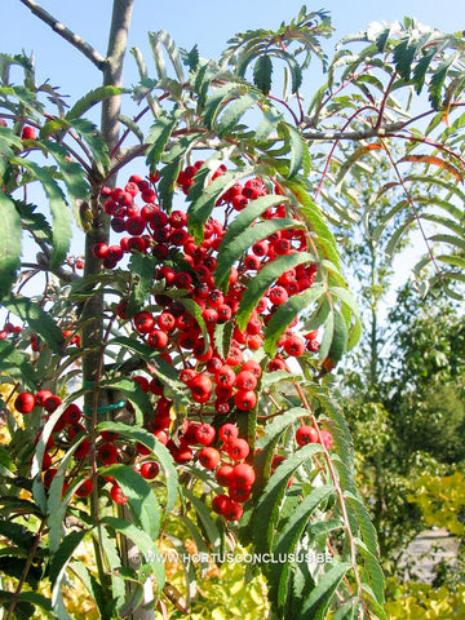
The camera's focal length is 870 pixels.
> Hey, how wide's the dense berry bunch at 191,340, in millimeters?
122 mm.
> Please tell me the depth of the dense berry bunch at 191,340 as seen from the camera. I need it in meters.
0.42 m.
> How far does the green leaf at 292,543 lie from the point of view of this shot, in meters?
0.37 m.
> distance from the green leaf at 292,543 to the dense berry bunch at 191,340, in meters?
0.11 m.
